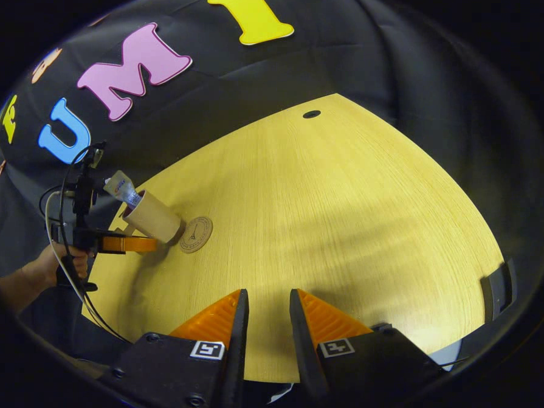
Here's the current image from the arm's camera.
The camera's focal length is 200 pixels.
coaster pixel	[195, 235]
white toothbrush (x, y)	not in this picture
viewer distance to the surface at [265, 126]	579 millimetres
